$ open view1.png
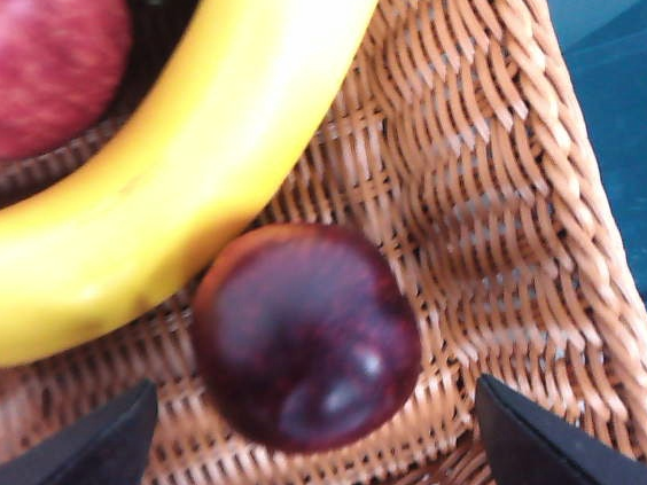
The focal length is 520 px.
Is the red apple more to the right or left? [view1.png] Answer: left
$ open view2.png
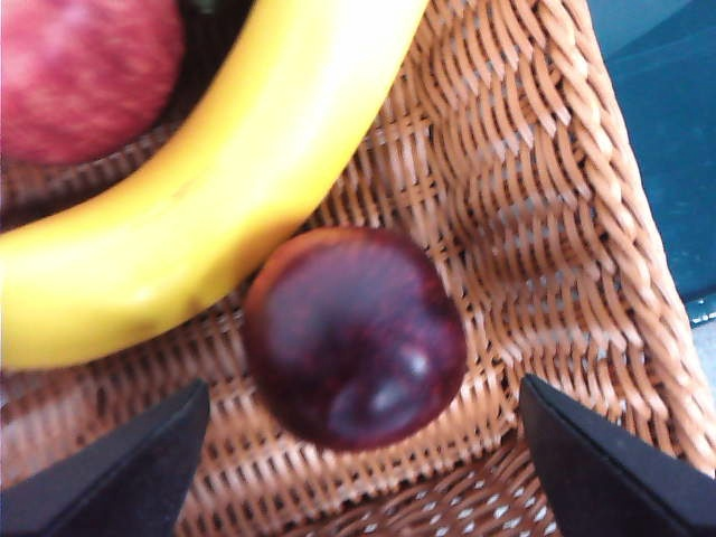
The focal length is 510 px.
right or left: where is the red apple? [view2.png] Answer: left
